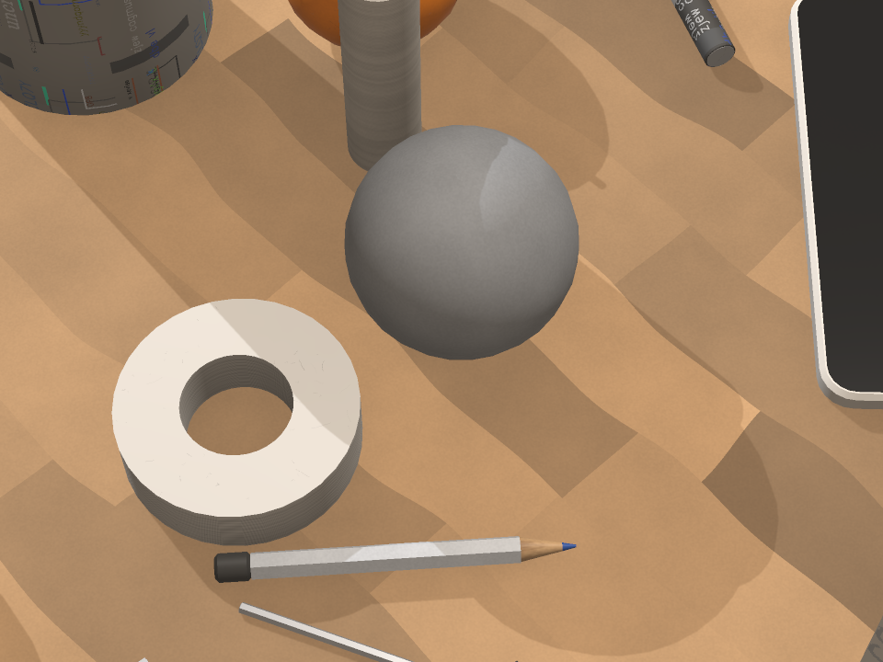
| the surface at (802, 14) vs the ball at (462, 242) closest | ball at (462, 242) |
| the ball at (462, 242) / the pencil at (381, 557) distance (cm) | 9 |
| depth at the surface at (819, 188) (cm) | 61 |
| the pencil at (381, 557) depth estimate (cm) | 55 |
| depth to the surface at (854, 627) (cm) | 55 |
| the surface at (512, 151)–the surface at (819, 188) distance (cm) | 11 |
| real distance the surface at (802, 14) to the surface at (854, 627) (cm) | 21 |
